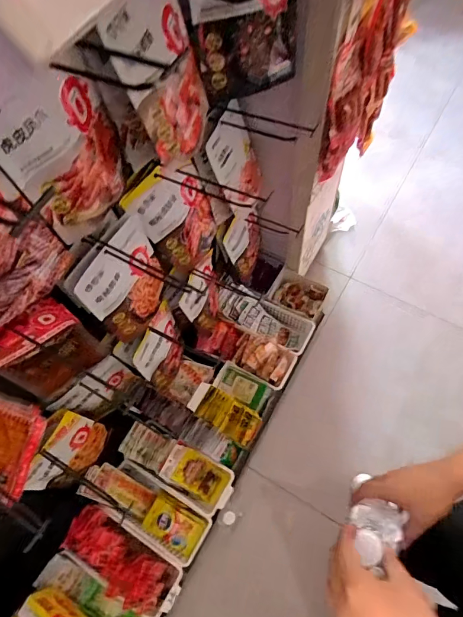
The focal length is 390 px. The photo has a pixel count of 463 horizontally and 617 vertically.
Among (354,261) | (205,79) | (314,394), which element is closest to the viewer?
(205,79)

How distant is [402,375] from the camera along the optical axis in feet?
4.645

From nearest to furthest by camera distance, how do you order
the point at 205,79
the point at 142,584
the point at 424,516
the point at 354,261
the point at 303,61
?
the point at 424,516 → the point at 205,79 → the point at 303,61 → the point at 142,584 → the point at 354,261

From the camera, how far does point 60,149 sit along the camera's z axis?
0.491 meters

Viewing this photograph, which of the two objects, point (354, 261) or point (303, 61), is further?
point (354, 261)

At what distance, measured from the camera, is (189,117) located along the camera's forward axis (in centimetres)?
62.0

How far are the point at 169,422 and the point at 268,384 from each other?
0.986 feet

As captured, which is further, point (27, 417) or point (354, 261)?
point (354, 261)

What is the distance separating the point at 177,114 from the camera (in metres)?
0.592

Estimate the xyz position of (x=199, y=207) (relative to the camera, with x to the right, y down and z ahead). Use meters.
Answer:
(-0.069, -0.219, 0.859)

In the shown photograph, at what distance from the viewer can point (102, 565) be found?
0.943 meters

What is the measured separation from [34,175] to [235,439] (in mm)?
792

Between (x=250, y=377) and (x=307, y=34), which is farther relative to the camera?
(x=250, y=377)

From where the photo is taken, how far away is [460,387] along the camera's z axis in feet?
4.527

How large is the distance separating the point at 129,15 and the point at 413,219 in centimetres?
161.5

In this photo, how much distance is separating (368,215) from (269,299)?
2.274 feet

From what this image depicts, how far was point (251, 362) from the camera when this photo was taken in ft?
3.737

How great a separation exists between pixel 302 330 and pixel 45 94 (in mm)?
979

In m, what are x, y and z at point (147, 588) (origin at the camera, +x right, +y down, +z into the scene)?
(-0.199, 0.664, 0.916)

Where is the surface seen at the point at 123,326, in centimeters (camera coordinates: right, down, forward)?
(-21.6, 3.8, 78.7)

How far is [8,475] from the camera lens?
0.682 metres

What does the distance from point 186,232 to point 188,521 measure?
74.7cm

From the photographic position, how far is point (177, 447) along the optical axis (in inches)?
39.98
